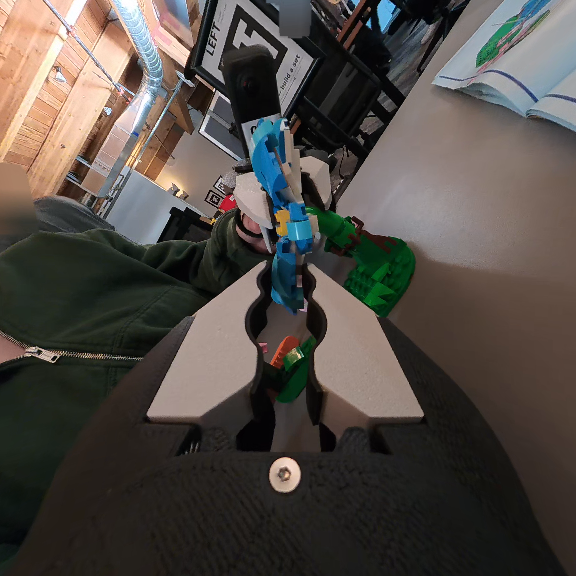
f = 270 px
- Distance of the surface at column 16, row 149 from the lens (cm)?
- Relative to the camera, the surface at column 16, row 149 sits at a depth of 348.7 cm.
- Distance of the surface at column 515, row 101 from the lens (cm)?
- Relative to the camera, the surface at column 515, row 101 sits at a depth of 15.3 cm.
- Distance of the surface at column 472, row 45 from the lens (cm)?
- Relative to the camera, the surface at column 472, row 45 sits at a depth of 25.1 cm.
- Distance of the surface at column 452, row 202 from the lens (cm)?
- Relative to the camera, the surface at column 452, row 202 sits at a depth of 17.1 cm.
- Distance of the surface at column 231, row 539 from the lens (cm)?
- Relative to the camera, the surface at column 231, row 539 sits at a depth of 4.3 cm.
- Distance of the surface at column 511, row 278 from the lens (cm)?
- Relative to the camera, the surface at column 511, row 278 sits at a depth of 11.5 cm.
